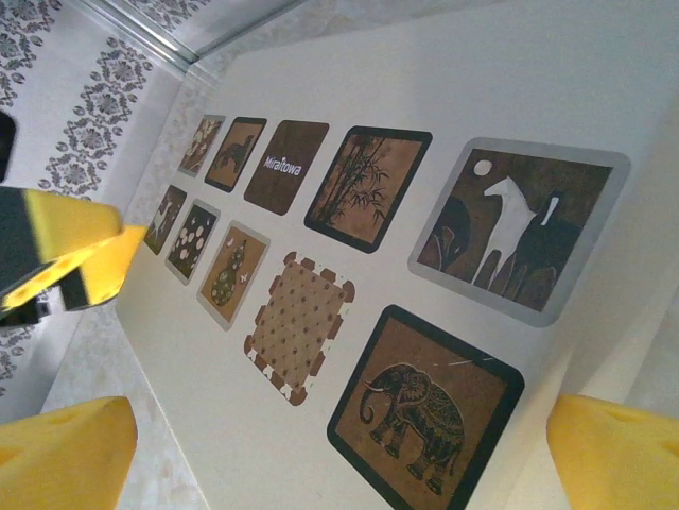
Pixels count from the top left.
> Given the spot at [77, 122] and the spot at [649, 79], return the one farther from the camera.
spot at [77, 122]
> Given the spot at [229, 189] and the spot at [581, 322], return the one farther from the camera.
spot at [229, 189]
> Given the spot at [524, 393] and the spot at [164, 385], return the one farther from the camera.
spot at [164, 385]
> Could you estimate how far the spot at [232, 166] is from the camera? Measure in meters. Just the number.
0.203
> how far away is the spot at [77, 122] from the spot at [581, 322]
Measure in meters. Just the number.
0.726
